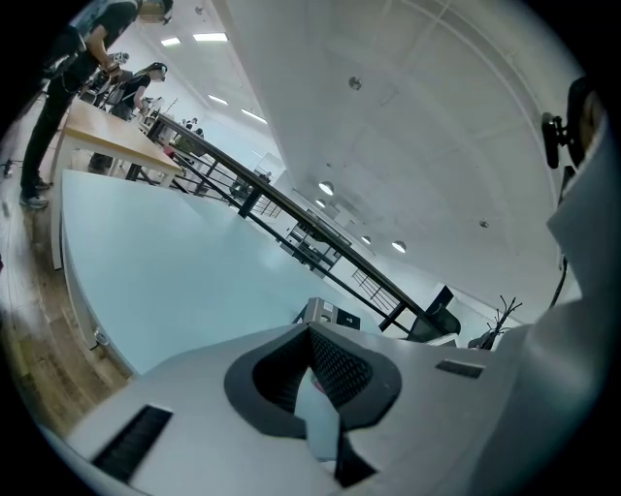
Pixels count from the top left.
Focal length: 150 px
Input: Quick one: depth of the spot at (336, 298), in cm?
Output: 76.0 centimeters.
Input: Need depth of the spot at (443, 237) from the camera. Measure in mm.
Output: 3211 millimeters.
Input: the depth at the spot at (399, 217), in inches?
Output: 164.7 inches.
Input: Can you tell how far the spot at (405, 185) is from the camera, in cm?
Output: 313.7 centimeters.
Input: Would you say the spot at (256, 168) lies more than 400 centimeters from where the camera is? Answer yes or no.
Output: Yes.
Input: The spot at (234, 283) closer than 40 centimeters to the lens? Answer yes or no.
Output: Yes.
